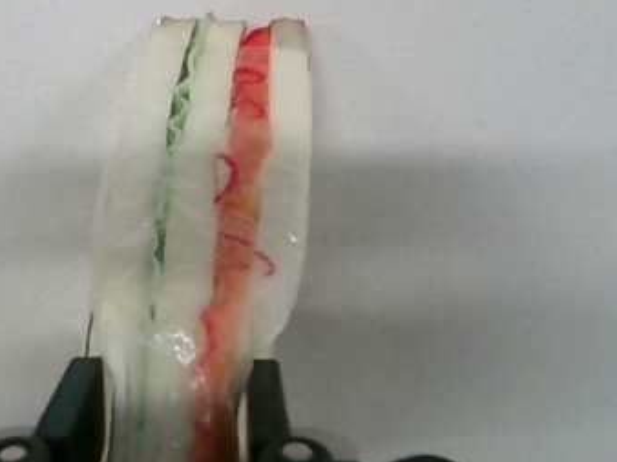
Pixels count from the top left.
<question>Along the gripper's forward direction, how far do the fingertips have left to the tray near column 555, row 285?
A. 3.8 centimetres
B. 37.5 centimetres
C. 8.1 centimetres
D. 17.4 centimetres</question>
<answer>C.</answer>
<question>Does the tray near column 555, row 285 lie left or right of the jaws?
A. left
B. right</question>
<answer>B.</answer>
